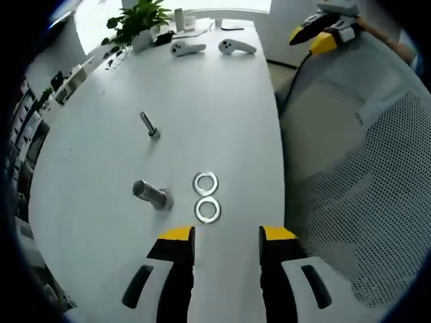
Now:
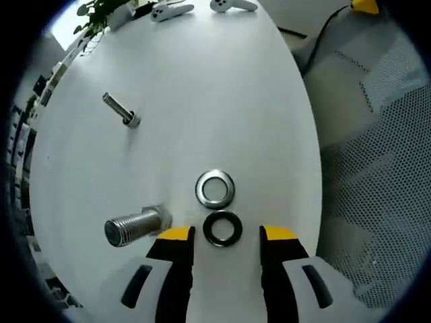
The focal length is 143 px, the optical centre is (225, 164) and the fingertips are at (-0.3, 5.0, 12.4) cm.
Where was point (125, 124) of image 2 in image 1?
[150, 135]
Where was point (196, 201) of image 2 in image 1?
[192, 190]
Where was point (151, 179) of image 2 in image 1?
[163, 174]
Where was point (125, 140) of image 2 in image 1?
[147, 148]
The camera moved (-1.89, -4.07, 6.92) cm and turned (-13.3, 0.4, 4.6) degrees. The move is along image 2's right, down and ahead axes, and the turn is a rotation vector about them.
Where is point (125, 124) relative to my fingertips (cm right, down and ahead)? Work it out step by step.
Match in image 1: (150, 135)
Lens distortion: too large to triangulate
Estimated depth ≈ 13.3 cm
Right of the camera ≈ -11.7 cm
Down from the camera ≈ -4.7 cm
Offset = (right, down, depth) − fingertips = (-11.7, -4.7, 13.3) − (-0.3, 5.0, 12.4) = (-11.4, -9.7, 0.9) cm
Between the fingers? no
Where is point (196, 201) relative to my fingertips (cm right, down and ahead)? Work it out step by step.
Match in image 1: (192, 190)
Lens distortion: small
With the camera's turn undone = (192, 190) rotated by (13.3, -0.4, -4.6) degrees = (192, 159)
Shift in y = 159 − 201 = -42 px
Pixels from centre = 159 − 164 = -5 px
Depth = (focal length × move down − pixels from centre × move ahead) ÷ shift = (143 × (-4.07) − (-5) × 6.92) ÷ (-42) = (-582.01 − (-34.6)) ÷ (-42) = -547.41 ÷ (-42) = 13.0 cm
Right of the camera ≈ -2.7 cm
Down from the camera ≈ 3.5 cm
Offset = (right, down, depth) − fingertips = (-2.7, 3.5, 13.0) − (-0.3, 5.0, 12.4) = (-2.4, -1.5, 0.6) cm
Between the fingers? maybe
